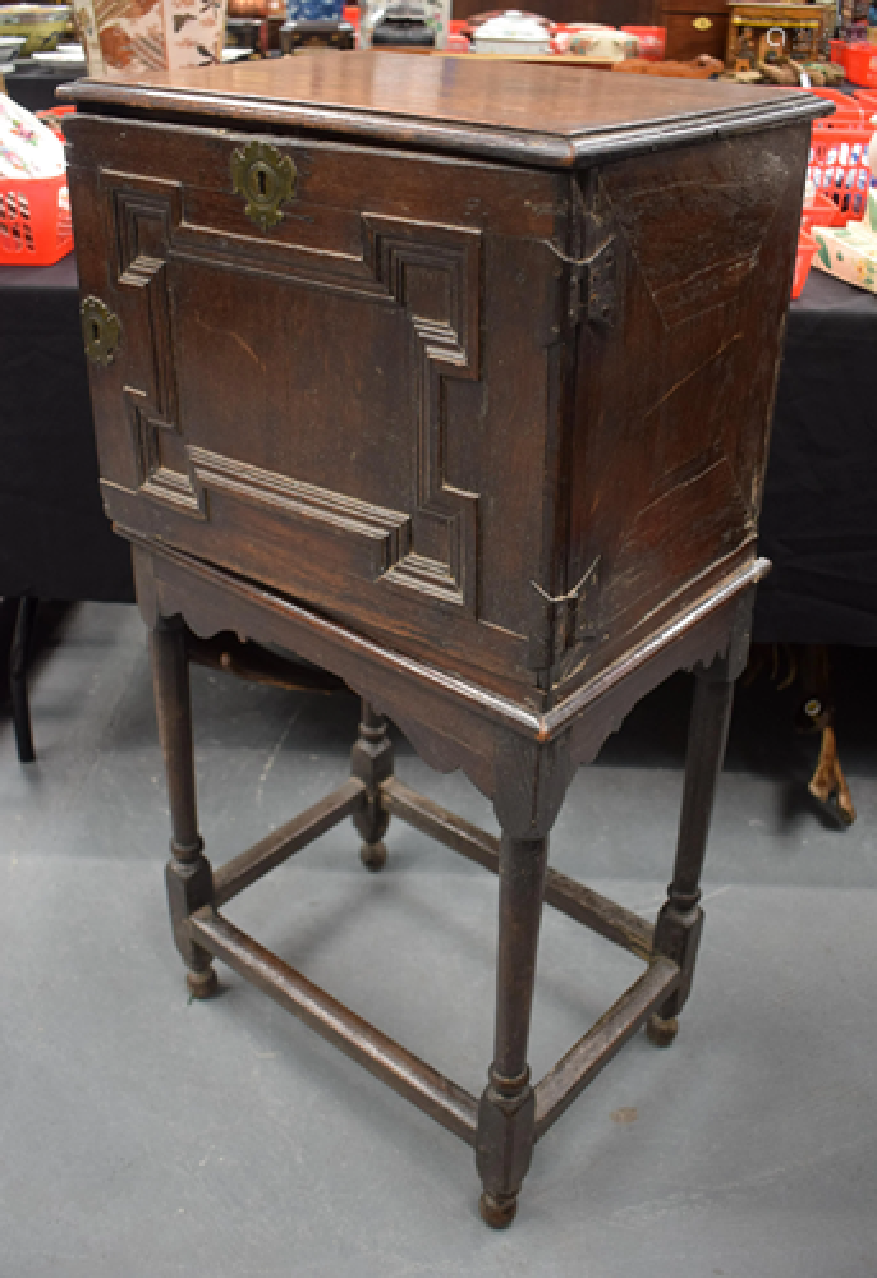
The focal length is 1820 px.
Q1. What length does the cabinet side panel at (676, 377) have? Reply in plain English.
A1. About 0.47 meters.

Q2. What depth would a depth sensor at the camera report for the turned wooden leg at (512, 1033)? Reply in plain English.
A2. Around 1.84 meters.

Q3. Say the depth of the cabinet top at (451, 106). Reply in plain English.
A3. Close to 1.53 meters.

